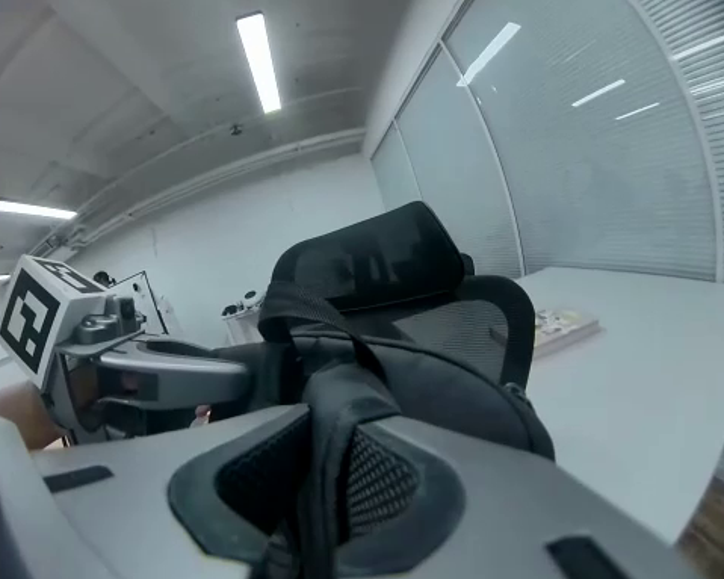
<question>What's the depth to the surface at 396,138? (in metres)</question>
<answer>2.29 meters</answer>
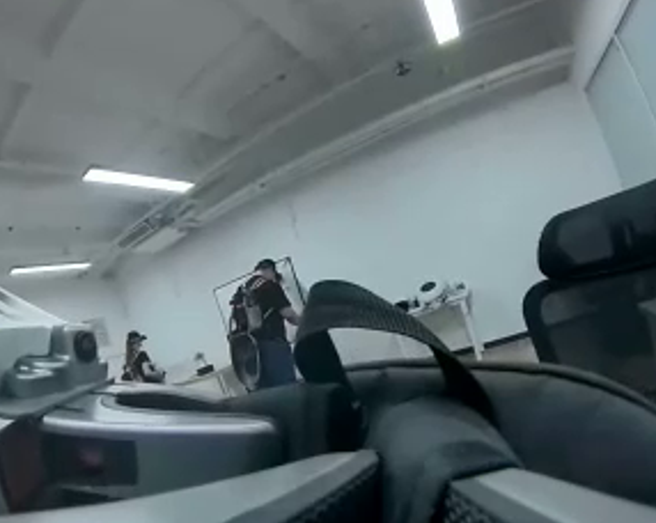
<question>What's the depth to the surface at 166,423? (in metres)</question>
<answer>0.13 meters</answer>
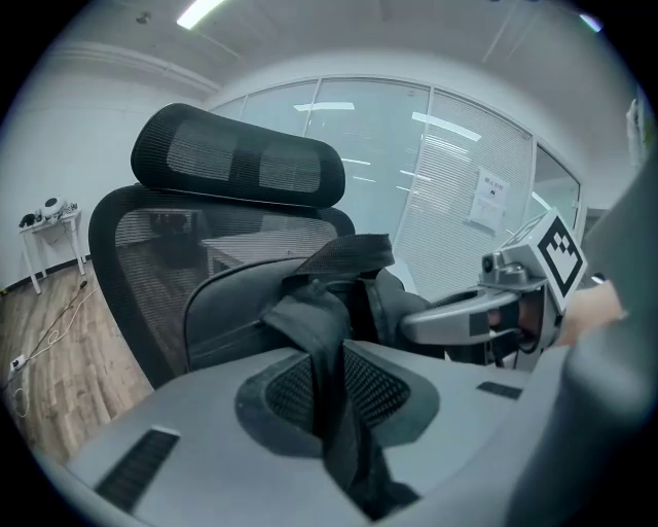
<question>What's the depth to the surface at 341,150? (in metres)</question>
<answer>1.21 meters</answer>
